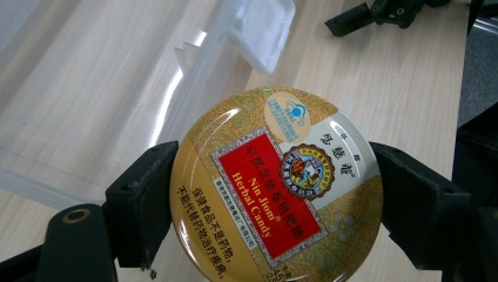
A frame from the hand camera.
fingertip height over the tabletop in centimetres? About 11.3 centimetres.
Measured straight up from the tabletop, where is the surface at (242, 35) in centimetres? About 8.6 centimetres.
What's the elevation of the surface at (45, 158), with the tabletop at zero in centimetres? About 0.0 centimetres.
